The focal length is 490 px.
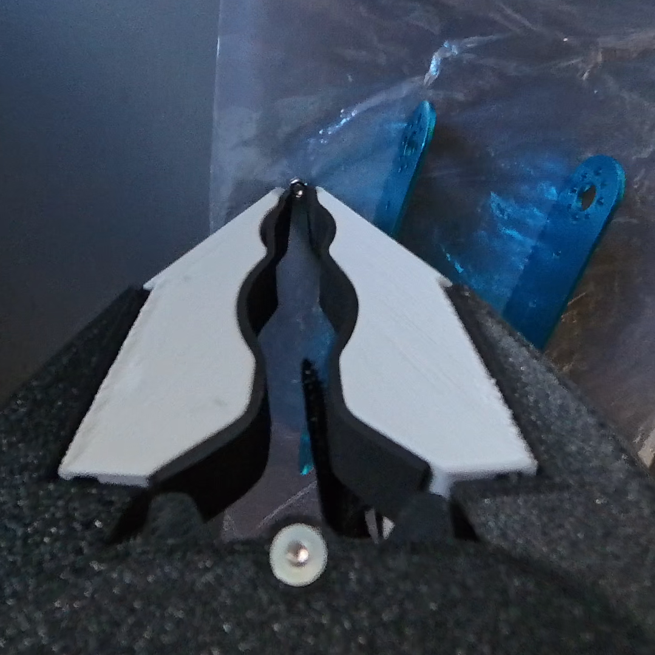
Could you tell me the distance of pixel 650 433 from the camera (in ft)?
0.66

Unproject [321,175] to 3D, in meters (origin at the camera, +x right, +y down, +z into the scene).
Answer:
(-0.002, -0.049, 0.147)

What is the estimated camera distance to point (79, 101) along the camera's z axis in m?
0.13

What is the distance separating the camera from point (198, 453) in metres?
0.07

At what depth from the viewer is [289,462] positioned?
0.20 m

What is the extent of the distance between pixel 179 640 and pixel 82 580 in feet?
0.04

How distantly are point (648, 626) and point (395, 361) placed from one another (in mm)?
41

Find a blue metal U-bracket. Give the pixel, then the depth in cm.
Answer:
(560, 246), 14.9 cm

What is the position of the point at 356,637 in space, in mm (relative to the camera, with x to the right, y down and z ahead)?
(2, 28, 52)

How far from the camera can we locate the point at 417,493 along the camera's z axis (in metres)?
0.07

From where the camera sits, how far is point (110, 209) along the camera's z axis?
150 mm

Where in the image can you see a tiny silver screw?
(297,184)

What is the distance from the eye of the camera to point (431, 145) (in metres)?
0.14

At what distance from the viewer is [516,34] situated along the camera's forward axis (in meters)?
0.13
